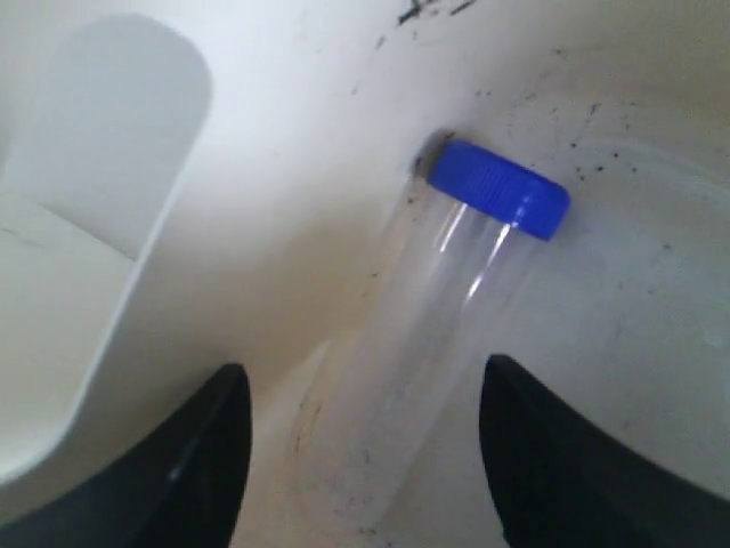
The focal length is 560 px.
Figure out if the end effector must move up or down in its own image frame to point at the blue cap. up
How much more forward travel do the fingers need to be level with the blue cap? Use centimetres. 2.9
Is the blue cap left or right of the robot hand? right
